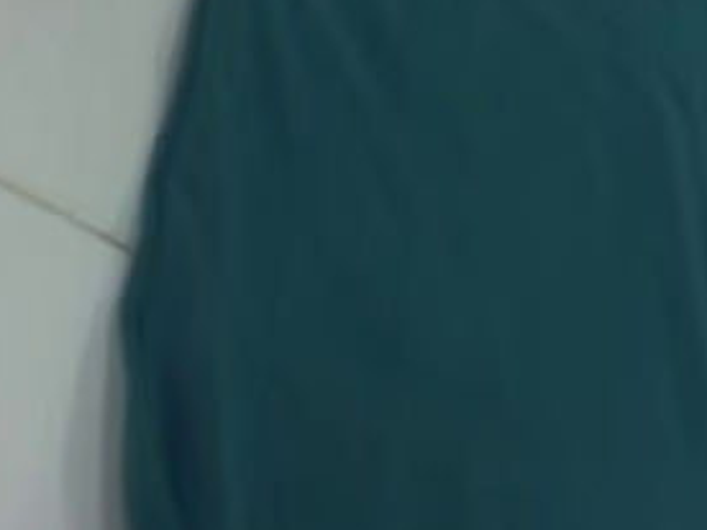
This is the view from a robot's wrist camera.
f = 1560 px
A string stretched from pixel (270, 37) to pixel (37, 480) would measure 151 mm.
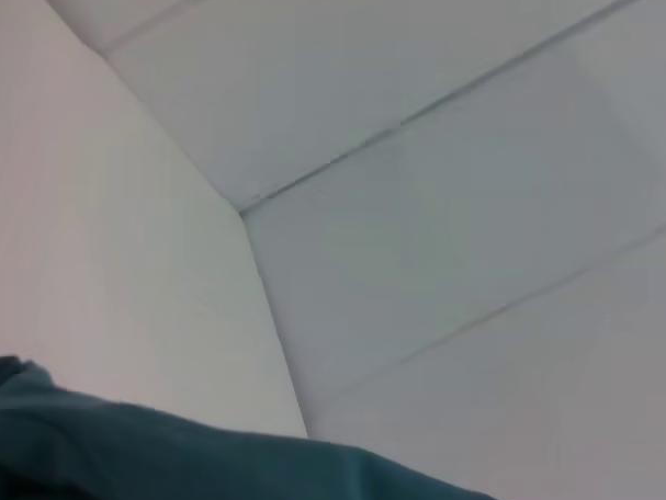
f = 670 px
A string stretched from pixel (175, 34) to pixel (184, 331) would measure 401 mm.
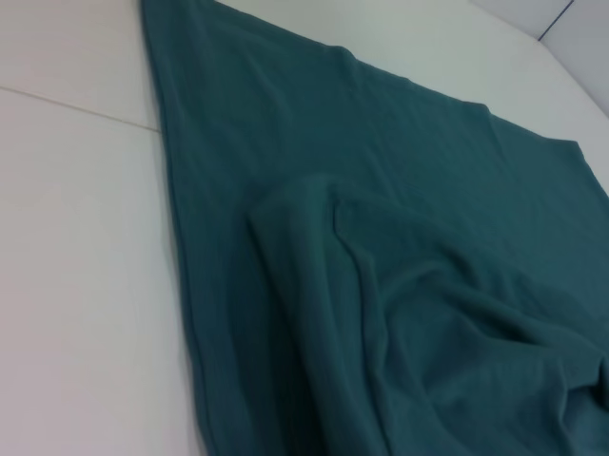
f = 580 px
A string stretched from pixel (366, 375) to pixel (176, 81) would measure 208 mm.
